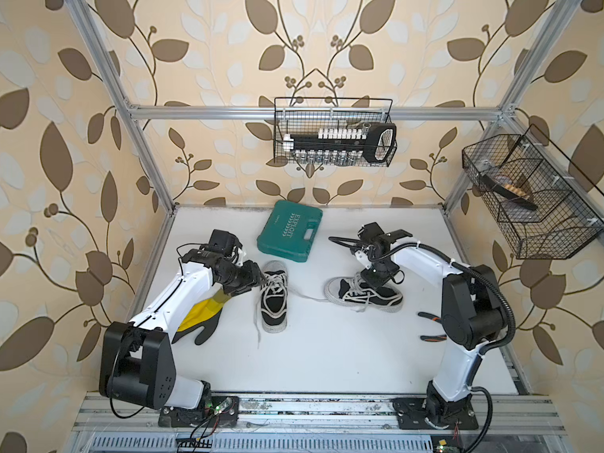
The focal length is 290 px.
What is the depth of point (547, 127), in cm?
79.0
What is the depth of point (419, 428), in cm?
73.1
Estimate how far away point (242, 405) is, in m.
0.77
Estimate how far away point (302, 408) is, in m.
0.76
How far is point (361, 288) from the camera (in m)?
0.91
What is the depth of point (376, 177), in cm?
115.3
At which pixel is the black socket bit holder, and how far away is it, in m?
(374, 143), 0.856 m
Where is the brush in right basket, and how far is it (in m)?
(503, 185), 0.762 m
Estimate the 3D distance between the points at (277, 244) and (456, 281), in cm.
63.0
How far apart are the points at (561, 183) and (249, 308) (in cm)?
90.1
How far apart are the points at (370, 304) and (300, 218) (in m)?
0.41
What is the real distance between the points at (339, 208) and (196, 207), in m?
0.60
